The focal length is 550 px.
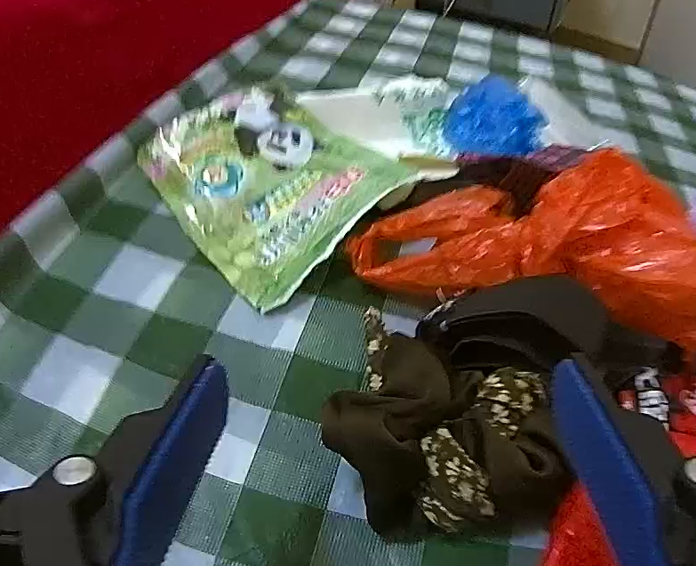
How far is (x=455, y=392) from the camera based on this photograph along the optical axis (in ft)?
0.556

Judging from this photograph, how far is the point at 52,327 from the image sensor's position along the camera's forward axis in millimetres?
200

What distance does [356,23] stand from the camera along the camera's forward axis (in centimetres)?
47.4

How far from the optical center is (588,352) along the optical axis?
161 mm

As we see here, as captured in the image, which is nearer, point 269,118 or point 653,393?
point 653,393

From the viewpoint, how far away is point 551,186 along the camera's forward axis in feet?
0.651

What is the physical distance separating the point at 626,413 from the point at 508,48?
469 millimetres

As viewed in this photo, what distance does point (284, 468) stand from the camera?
175 mm

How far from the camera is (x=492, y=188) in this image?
227 mm

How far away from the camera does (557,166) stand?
238 millimetres

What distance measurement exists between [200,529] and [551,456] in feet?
0.355

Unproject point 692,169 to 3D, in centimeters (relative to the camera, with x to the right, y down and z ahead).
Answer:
(25.9, -8.0, 34.6)

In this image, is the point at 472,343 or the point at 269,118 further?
the point at 269,118

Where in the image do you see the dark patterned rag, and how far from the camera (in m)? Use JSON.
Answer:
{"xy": [447, 440], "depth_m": 0.155}

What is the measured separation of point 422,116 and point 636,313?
0.191 meters

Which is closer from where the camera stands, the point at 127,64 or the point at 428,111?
the point at 127,64

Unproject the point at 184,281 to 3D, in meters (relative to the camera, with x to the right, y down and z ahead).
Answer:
(-0.070, 0.000, 0.227)

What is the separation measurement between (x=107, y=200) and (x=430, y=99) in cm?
19.7
